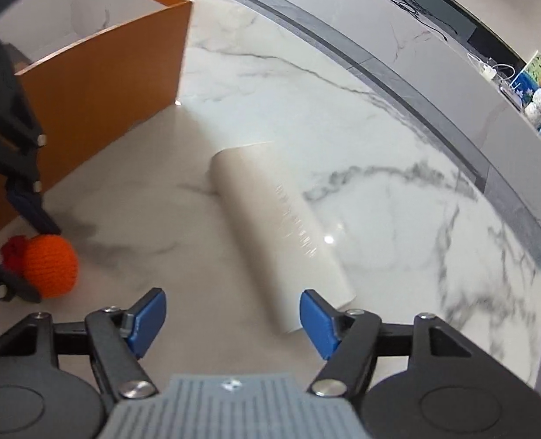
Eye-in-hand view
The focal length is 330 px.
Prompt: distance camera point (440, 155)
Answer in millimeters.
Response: 432 mm

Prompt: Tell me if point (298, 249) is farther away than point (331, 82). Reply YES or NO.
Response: NO

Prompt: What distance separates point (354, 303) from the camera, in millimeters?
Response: 267 mm

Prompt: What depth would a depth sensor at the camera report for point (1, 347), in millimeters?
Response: 55 mm

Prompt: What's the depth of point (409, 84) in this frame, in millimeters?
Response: 1437 mm

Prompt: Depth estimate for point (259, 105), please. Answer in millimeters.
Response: 354 mm

